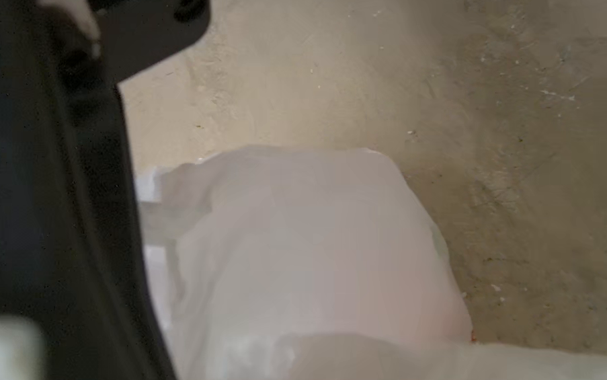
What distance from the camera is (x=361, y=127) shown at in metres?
0.341

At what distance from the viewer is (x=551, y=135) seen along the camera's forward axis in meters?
0.309

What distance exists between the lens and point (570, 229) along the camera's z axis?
289 millimetres

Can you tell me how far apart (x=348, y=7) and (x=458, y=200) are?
0.174 meters

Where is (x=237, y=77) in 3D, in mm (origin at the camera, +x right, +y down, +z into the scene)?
(-56, -88, 380)

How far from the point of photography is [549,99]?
31.7 cm

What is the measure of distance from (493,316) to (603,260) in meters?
0.072

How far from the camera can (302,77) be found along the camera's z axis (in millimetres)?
365

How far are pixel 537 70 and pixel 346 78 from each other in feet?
0.440

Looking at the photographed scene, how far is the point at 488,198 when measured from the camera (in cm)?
30.5

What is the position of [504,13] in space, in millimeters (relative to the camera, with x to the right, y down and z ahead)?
(148, -121, 344)

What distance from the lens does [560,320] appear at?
0.274 metres

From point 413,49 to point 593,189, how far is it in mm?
152

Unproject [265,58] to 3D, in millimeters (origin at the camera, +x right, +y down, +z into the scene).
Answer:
(-33, -101, 379)

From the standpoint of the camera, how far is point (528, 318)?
10.95 inches

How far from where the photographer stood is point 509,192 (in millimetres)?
303
